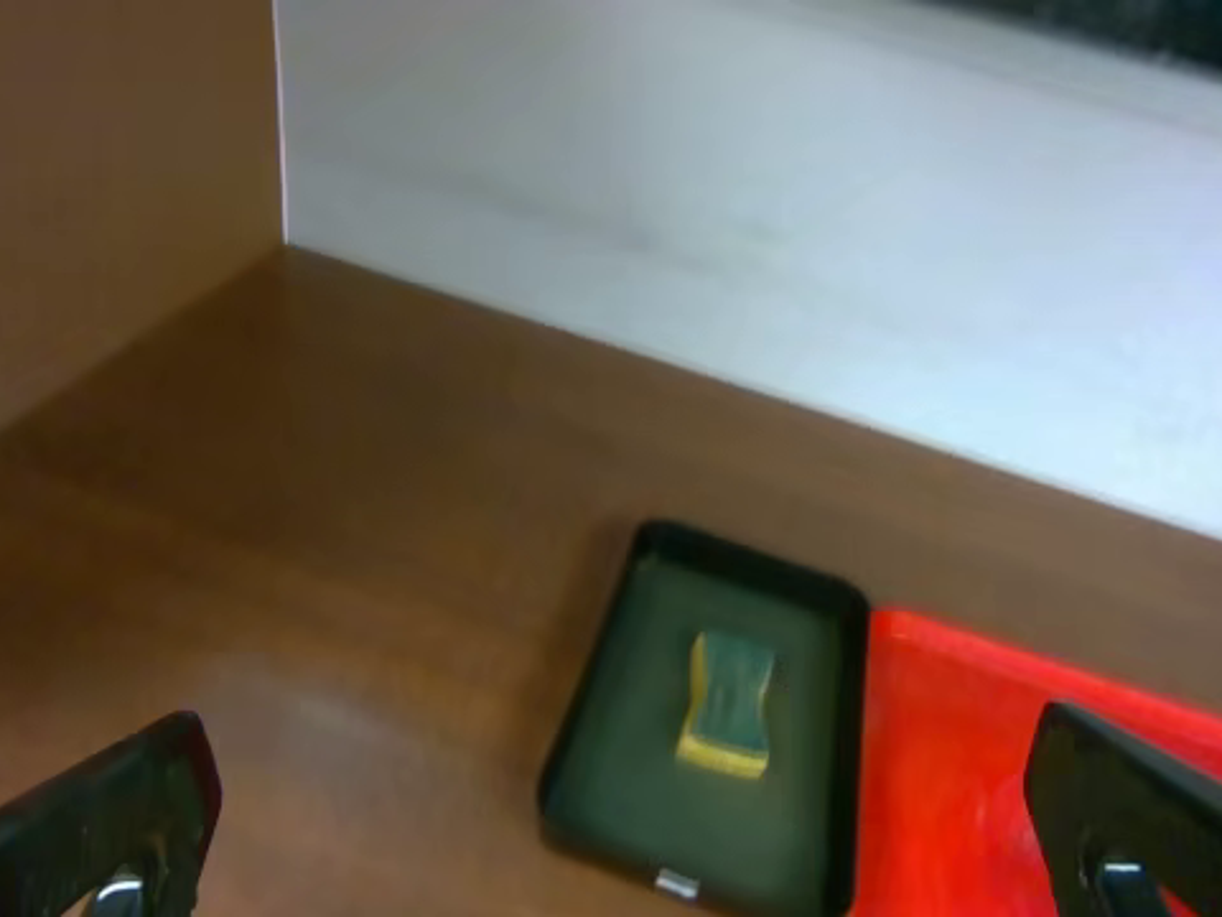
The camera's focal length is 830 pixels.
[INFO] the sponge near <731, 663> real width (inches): 1.9
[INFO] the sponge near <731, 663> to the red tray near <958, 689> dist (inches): 7.6
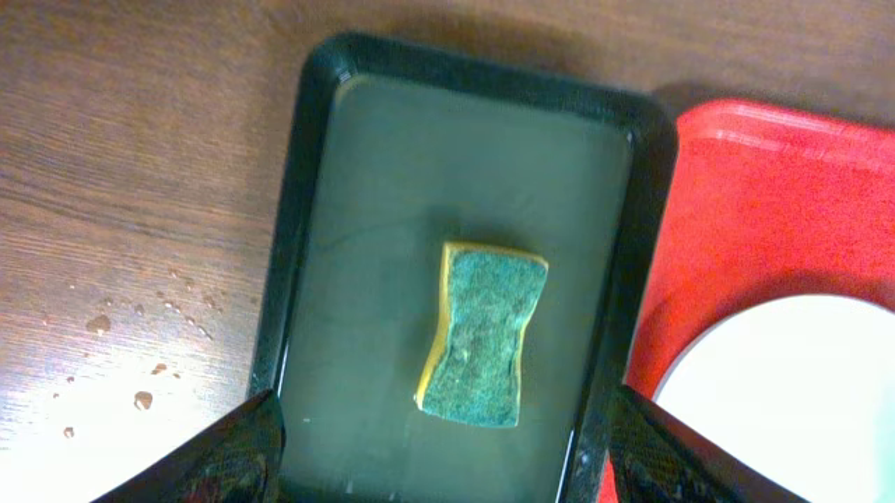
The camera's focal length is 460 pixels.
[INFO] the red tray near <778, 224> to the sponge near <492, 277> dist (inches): 7.1
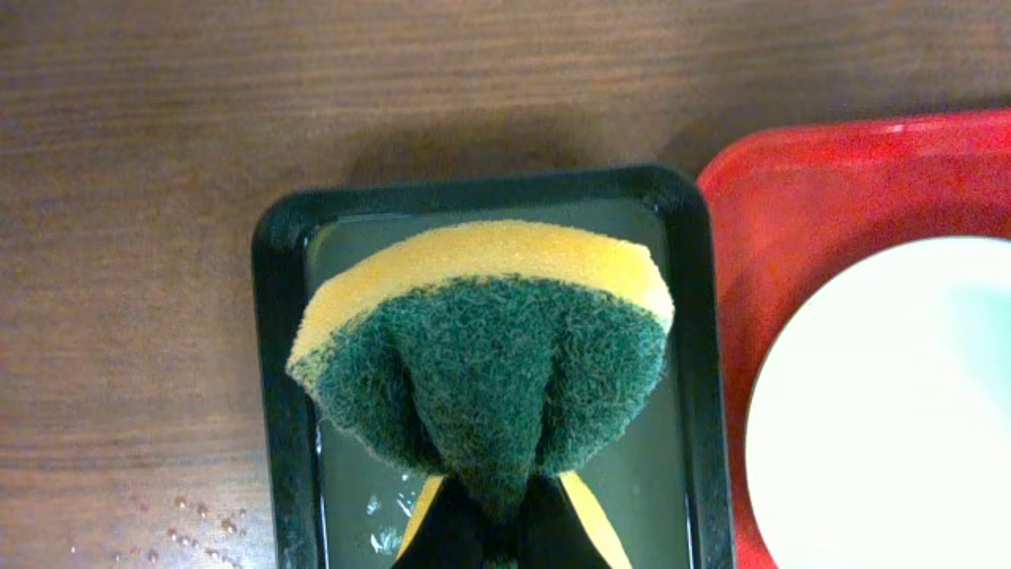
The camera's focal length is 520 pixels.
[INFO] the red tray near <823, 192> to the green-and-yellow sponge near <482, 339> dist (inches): 9.6
